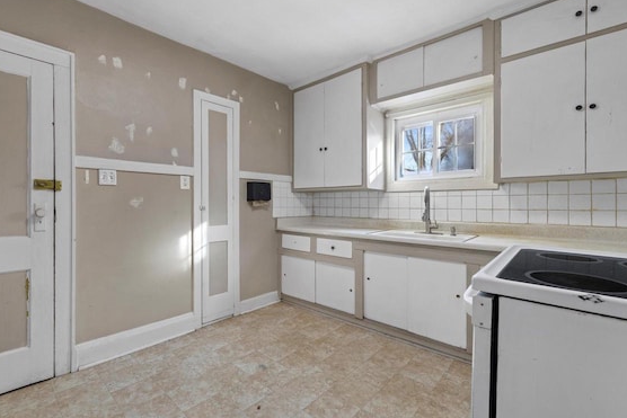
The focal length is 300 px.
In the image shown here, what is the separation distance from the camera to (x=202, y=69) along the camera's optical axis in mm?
2624

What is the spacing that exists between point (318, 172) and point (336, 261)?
98 cm

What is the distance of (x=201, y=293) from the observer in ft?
8.52

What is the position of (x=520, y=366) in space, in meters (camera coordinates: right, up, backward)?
(0.56, -0.43, -0.87)

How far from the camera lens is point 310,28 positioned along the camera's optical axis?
236cm

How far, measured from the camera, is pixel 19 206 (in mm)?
1702

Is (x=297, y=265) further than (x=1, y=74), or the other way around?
(x=297, y=265)

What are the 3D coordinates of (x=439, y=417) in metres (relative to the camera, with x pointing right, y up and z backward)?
(0.63, -1.06, -1.58)

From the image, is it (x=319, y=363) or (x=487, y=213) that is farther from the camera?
(x=487, y=213)

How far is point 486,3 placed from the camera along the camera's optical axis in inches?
83.0

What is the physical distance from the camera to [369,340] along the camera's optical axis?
242 centimetres

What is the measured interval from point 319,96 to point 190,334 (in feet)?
8.48

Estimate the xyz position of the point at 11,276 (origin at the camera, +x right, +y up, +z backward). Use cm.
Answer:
(-177, -40, -167)

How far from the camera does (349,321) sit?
2748 mm

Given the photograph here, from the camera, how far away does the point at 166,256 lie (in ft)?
7.77

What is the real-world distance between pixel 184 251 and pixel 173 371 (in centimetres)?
91

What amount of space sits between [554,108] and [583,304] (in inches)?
68.6

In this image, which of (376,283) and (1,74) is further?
(376,283)

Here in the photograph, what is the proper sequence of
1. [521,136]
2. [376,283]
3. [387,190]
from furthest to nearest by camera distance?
[387,190], [376,283], [521,136]

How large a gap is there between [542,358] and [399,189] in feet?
7.41

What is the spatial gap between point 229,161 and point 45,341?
1.87 m

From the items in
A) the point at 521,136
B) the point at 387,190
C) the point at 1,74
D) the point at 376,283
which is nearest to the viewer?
the point at 1,74

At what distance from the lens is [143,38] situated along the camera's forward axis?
7.39 feet
